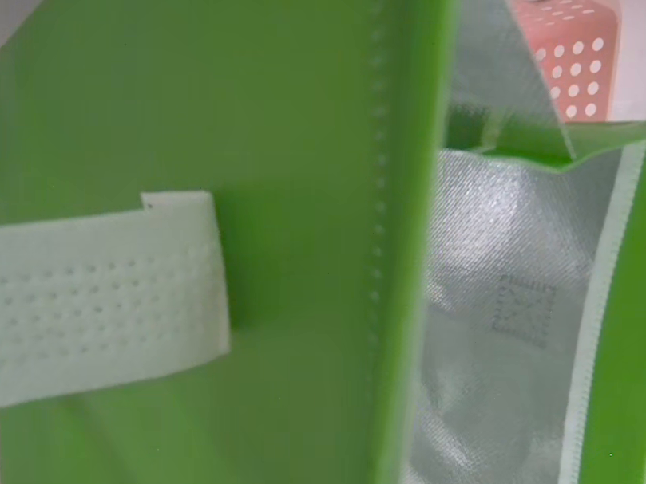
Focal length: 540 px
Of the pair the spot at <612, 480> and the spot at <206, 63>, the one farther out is the spot at <612, 480>.
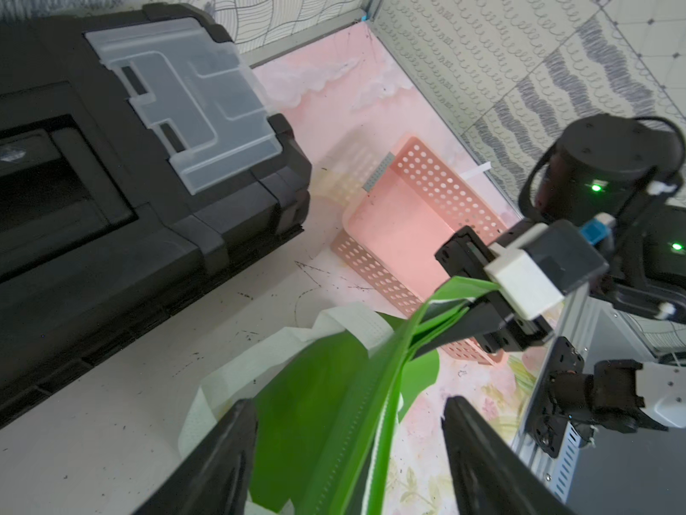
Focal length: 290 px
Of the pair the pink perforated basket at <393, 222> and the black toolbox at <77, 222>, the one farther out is the pink perforated basket.
